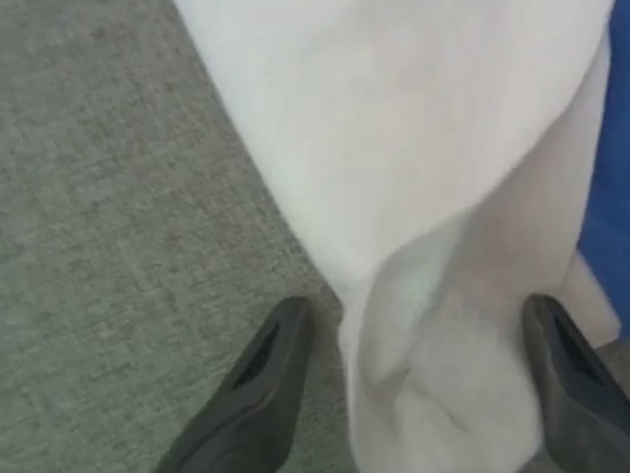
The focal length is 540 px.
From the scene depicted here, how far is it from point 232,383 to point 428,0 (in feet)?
0.259

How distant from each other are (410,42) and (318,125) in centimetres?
2.4

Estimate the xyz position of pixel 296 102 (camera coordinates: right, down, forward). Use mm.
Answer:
(-3, -25, 107)

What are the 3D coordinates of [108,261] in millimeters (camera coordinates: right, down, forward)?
(-36, 5, 108)

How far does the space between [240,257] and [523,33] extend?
69mm

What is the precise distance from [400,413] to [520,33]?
0.249 ft

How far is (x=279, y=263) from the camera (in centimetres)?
10.7

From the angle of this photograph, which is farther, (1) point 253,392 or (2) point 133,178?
(2) point 133,178

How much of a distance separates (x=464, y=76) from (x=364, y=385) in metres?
0.061

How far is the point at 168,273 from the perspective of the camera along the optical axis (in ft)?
0.352

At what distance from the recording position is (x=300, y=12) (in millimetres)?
108

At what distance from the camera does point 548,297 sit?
9.4cm

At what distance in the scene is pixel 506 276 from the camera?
9.9cm

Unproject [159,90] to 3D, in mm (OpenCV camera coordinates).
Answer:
(-30, -28, 115)

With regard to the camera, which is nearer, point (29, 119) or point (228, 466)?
point (228, 466)

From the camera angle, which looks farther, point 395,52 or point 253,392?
point 395,52

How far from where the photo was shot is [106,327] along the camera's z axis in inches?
4.18

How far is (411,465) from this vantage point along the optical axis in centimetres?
9.9

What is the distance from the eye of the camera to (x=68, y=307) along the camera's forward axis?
0.107 metres

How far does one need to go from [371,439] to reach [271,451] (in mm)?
21

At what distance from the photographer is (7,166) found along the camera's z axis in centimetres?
11.3
